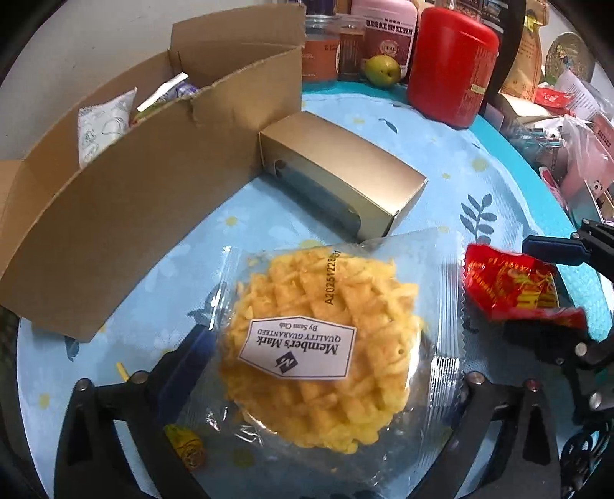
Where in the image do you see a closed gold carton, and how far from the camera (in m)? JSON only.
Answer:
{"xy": [342, 180], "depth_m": 0.113}

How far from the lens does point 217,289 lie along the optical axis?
12.2 cm

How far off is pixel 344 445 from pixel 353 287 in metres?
0.062

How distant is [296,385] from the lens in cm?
7.6

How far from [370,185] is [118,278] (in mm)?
152

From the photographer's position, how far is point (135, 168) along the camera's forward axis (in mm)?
78

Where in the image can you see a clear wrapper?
(325, 338)

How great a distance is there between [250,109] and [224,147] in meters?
0.027

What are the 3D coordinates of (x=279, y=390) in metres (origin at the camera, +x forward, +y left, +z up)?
(0.077, 0.010, -0.048)

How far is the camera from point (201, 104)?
0.084 m

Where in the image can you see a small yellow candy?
[184, 445]

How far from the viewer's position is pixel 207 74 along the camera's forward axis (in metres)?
0.175

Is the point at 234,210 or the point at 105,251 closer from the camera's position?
the point at 105,251

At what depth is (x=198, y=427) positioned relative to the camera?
0.283 ft

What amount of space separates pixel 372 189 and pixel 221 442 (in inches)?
5.75

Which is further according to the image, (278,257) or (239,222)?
(239,222)

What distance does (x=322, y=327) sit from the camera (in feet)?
0.276

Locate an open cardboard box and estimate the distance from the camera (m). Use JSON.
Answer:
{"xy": [126, 214], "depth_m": 0.090}

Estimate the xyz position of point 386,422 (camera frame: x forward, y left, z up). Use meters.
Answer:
(0.068, -0.029, -0.060)

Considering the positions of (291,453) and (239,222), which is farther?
(239,222)

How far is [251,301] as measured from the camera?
10.1 cm
